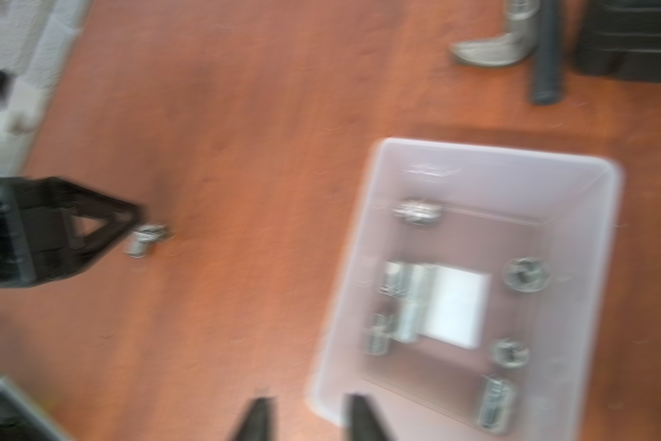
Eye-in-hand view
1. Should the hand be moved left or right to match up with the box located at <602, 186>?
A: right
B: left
A
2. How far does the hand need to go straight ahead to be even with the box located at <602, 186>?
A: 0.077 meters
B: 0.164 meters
A
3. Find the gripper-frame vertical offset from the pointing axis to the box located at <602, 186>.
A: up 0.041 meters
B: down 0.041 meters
A
